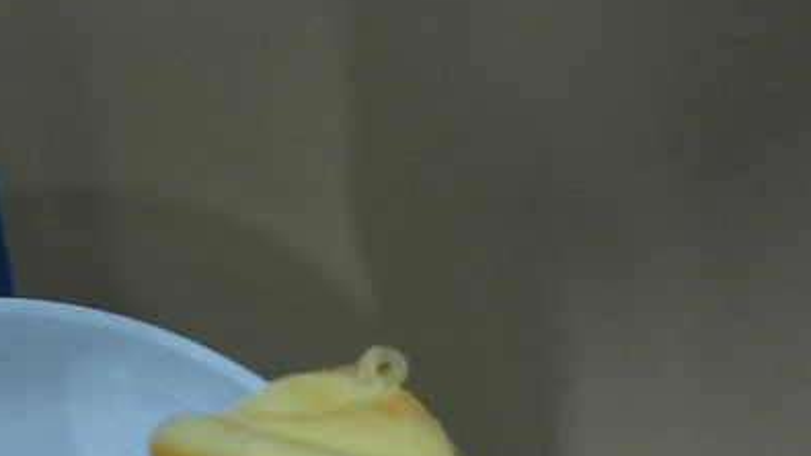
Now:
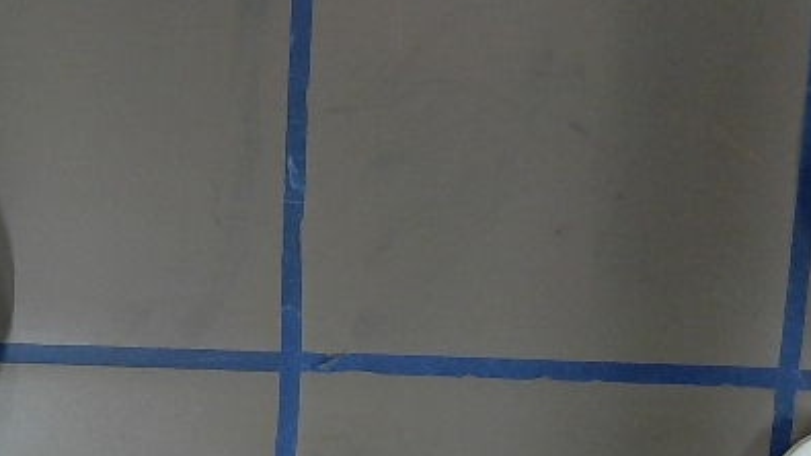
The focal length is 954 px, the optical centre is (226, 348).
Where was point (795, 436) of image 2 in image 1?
out of view
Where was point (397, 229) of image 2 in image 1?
out of view
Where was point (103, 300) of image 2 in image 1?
out of view
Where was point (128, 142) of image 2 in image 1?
[727, 263]
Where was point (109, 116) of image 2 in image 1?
[682, 212]
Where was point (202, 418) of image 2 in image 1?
out of view
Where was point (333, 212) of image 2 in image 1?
out of view
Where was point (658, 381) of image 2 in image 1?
out of view
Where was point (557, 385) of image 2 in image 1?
out of view
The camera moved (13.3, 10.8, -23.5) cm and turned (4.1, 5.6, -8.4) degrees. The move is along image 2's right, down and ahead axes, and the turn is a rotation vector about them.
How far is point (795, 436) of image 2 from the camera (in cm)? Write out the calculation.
Match in image 1: out of view, so can't triangulate
Estimated depth ≈ 45.6 cm
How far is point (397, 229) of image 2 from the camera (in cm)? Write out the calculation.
Match in image 1: out of view, so can't triangulate
Estimated depth ≈ 44.9 cm
